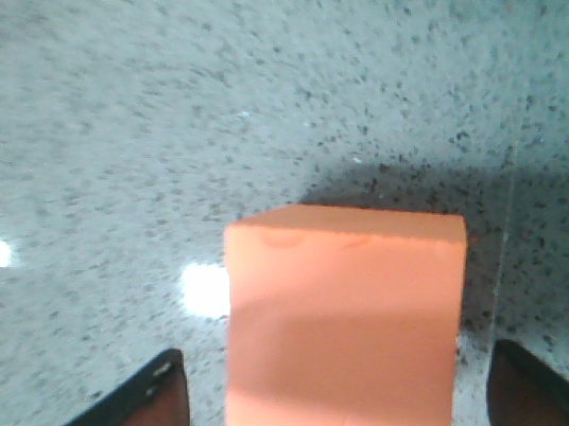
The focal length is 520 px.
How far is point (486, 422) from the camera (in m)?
0.186
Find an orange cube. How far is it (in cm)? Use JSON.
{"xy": [347, 294], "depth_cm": 12.6}
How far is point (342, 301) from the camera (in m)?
0.127
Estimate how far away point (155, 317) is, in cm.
20.6
